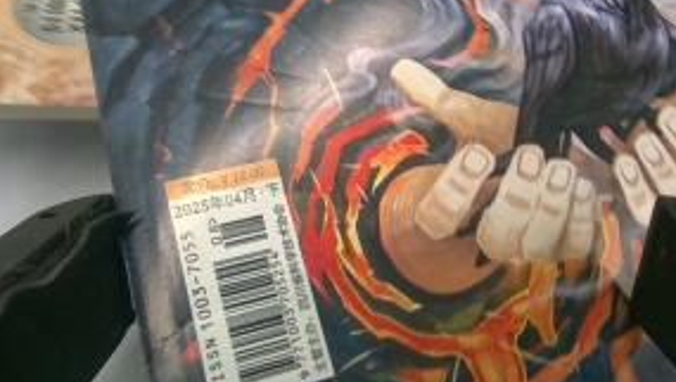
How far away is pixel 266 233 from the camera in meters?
0.084

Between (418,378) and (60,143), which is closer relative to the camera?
(418,378)

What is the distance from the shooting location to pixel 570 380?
8.5cm

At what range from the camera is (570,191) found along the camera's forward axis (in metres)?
0.094

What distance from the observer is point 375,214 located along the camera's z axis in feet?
0.286

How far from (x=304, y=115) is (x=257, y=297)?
32mm

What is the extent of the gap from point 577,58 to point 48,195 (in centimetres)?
11.9

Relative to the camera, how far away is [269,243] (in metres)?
0.084

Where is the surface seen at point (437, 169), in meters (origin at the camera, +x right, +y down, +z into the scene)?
(0.018, -0.004, 0.091)

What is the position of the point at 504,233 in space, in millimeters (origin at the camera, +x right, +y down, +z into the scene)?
(29, 8, 89)

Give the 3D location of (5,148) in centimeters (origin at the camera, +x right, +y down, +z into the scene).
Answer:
(-7.9, -1.0, 12.4)

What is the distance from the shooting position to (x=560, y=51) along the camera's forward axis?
3.97 inches

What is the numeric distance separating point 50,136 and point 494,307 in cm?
10.9

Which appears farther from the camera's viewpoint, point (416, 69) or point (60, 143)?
point (60, 143)

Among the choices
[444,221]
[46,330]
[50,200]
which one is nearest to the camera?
[46,330]

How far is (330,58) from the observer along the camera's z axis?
0.094 meters

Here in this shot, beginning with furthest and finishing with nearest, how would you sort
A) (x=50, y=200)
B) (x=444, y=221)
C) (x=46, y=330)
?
1. (x=50, y=200)
2. (x=444, y=221)
3. (x=46, y=330)

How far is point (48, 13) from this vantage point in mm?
111

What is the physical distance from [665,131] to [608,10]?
0.089 feet

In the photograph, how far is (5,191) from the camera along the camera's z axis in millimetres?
120

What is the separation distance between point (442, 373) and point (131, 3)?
83 mm

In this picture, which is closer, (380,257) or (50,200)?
(380,257)

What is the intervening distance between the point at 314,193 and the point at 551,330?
4.7cm
